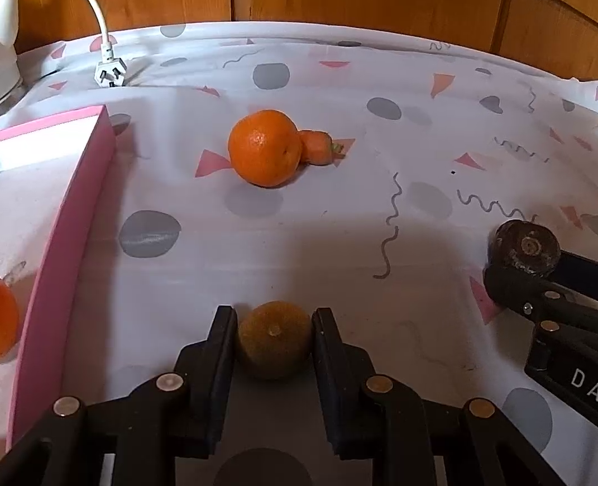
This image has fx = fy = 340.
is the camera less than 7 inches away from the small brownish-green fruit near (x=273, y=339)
yes
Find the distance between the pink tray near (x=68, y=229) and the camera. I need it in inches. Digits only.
4.7
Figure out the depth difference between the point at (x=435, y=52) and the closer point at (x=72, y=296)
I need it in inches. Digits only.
10.4
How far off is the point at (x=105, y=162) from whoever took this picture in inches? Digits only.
6.8
